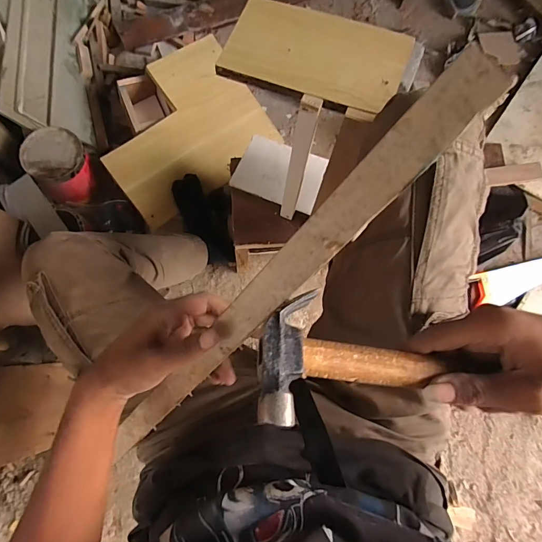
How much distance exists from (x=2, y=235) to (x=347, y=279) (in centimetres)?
79.3

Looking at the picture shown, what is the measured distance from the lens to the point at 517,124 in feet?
3.911

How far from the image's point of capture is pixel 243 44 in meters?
0.530

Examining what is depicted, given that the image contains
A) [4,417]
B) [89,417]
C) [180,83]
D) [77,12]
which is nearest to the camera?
[89,417]

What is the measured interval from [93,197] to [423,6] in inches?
50.14

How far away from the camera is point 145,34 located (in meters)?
1.164

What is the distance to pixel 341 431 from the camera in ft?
1.299

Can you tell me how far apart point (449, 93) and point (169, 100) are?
99.2cm

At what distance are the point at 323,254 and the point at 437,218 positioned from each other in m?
0.191

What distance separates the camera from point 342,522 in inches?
11.79

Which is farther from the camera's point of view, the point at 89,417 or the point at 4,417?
the point at 4,417

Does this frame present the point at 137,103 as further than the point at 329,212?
Yes

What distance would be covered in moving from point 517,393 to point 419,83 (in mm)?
1227

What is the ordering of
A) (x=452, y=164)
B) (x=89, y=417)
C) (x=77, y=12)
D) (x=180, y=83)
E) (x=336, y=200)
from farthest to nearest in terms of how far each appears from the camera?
1. (x=77, y=12)
2. (x=180, y=83)
3. (x=452, y=164)
4. (x=89, y=417)
5. (x=336, y=200)

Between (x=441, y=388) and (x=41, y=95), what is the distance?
1175 millimetres

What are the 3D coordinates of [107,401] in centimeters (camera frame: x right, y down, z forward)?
(-14.0, 11.1, 31.1)

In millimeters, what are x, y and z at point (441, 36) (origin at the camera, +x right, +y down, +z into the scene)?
(565, -784, 1277)

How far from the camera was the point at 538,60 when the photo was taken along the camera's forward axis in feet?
4.195

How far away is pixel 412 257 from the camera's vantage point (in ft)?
1.269

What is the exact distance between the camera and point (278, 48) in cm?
53.5

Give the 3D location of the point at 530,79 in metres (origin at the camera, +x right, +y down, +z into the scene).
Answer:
(0.815, -0.606, 1.226)

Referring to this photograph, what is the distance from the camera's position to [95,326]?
19.18 inches

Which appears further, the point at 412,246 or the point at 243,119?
the point at 243,119
